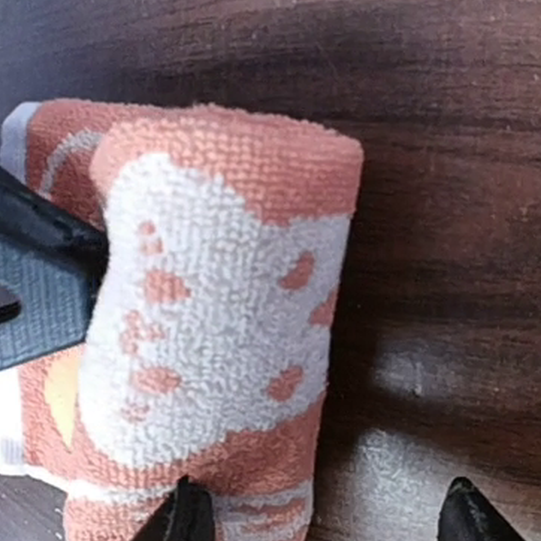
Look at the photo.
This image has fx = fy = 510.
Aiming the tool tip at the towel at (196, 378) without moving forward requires 2.0 centimeters to the left and 3.6 centimeters up.
